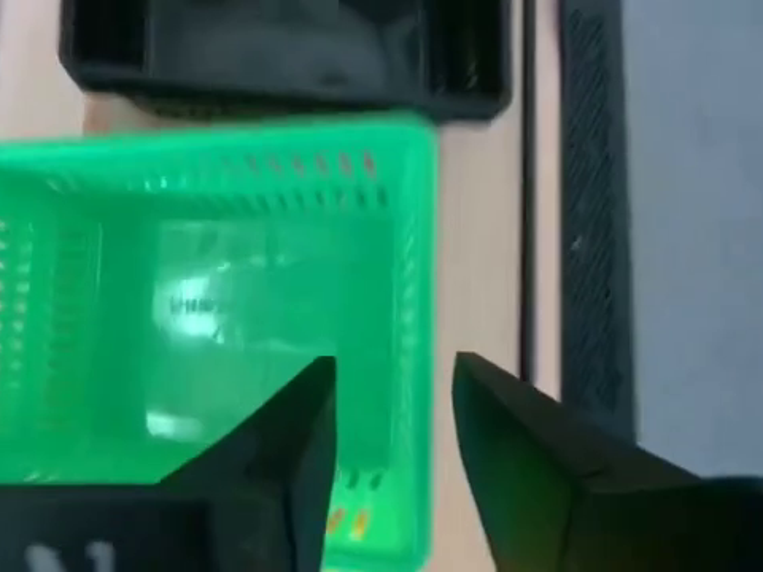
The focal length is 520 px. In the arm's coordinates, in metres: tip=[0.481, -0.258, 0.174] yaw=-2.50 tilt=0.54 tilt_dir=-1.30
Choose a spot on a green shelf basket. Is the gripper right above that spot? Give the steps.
Green shelf basket: pixel (174, 318)
Spot straight below the gripper: (295, 367)
Error right in the image ≈ -0.060 m
Error up in the image ≈ 0.022 m
Image right, in the arm's axes = (cos(yaw), sin(yaw)) = (cos(-2.50), sin(-2.50)) = (-0.801, -0.598)
Image up, in the arm's axes = (-sin(yaw), cos(yaw)) = (0.598, -0.801)
Move = error right · image right + error up · image up = -0.060 · (-0.801, -0.598) + 0.022 · (0.598, -0.801) = (0.061, 0.018) m
New position = tip + move = (0.481, -0.258) + (0.061, 0.018) = (0.542, -0.240) m
Distance to move = √(0.061² + 0.018²) = 0.064 m
Lined up (within 0.02 m)? 0.064 ≥ 0.02, so no
